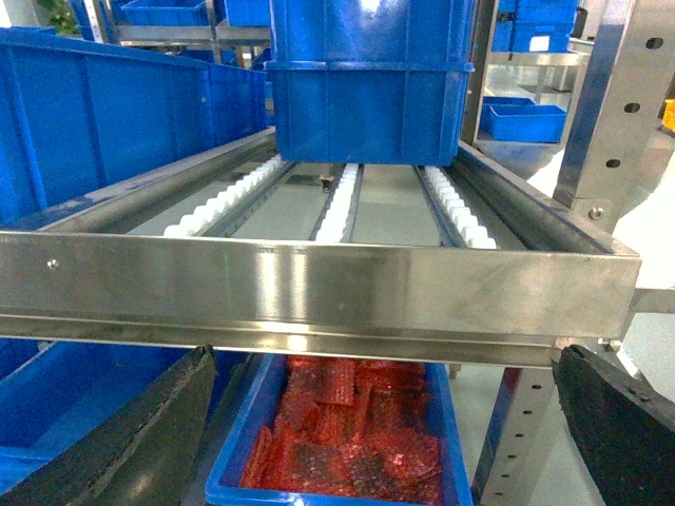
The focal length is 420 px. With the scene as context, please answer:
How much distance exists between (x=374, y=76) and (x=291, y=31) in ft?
0.496

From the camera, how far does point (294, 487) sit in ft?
2.282

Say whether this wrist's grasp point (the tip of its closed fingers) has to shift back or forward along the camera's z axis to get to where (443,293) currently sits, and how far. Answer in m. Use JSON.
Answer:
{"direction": "forward", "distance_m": 0.210}

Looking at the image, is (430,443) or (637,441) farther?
(430,443)

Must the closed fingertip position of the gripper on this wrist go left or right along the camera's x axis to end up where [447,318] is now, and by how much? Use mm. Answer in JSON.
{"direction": "right", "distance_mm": 69}

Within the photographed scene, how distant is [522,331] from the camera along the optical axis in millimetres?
320

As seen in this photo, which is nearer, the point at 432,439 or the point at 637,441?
the point at 637,441

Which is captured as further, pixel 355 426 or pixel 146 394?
pixel 355 426

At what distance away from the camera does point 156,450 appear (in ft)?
0.246

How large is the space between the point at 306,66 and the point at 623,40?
475 millimetres

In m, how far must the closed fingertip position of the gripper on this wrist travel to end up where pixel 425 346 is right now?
0.245

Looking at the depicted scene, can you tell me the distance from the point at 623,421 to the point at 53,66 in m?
0.503

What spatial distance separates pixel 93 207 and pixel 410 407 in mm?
732

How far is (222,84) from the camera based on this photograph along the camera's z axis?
2.714 feet

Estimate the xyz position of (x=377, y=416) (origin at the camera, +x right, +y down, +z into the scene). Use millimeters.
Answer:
(67, 320, 871)

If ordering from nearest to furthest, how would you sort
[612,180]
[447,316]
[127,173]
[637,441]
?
[637,441] < [447,316] < [612,180] < [127,173]

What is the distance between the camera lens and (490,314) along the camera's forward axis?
315 mm

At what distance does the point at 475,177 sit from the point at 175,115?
49.4cm

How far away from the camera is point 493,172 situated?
626 mm

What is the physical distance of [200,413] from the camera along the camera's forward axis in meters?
0.093

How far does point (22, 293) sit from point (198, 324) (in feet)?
0.465

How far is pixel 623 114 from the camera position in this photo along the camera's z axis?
385 mm

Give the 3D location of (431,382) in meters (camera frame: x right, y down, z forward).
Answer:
(0.183, 0.253, 0.886)

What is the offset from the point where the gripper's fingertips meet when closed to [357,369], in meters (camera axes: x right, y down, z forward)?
(0.021, 0.236, 0.913)

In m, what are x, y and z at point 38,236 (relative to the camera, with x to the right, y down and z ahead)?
(-0.233, -0.019, 0.322)

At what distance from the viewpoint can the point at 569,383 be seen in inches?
3.73

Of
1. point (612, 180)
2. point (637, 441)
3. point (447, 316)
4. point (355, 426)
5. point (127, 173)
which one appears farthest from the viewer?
point (355, 426)
